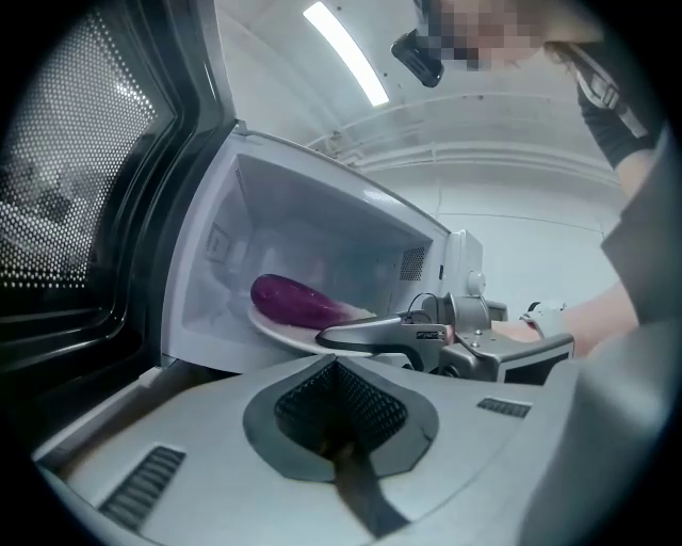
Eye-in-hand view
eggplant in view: yes
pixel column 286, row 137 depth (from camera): 243.3 centimeters
